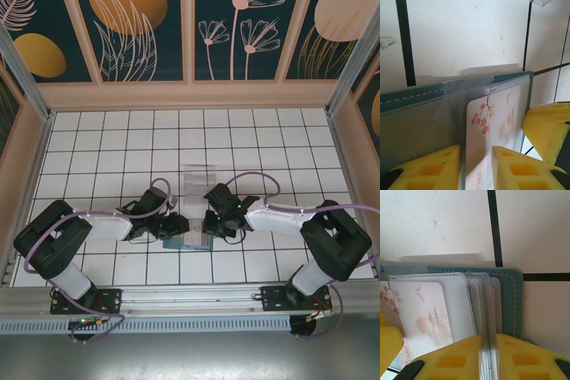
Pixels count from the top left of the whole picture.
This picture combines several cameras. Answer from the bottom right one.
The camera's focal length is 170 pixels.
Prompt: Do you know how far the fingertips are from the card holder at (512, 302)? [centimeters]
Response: My estimate: 2.8 centimeters.

